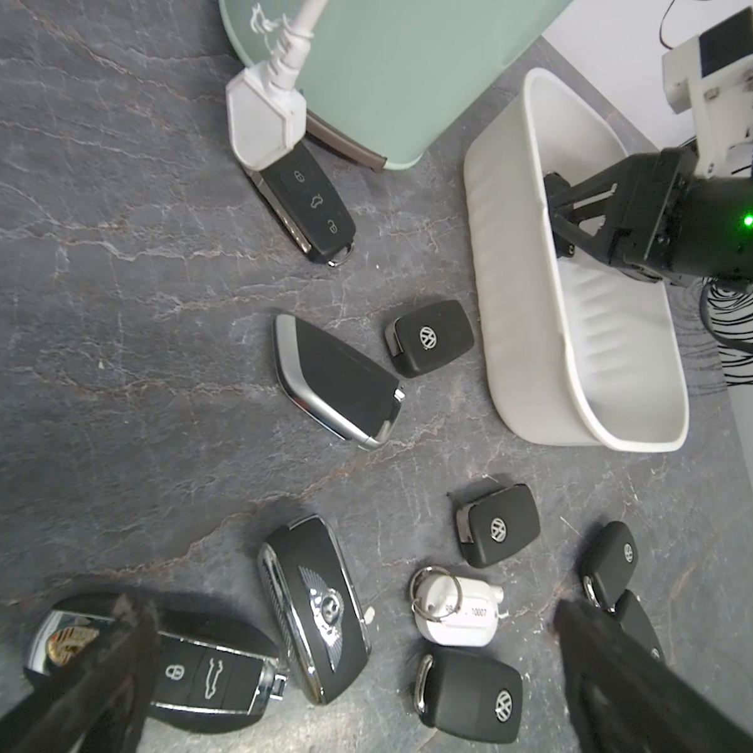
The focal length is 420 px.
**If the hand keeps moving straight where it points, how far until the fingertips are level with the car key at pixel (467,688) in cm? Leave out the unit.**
5.6

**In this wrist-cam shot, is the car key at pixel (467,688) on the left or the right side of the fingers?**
right

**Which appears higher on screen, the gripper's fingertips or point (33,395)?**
point (33,395)

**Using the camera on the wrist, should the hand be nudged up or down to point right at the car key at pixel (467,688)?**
down

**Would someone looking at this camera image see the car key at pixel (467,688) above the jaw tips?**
no

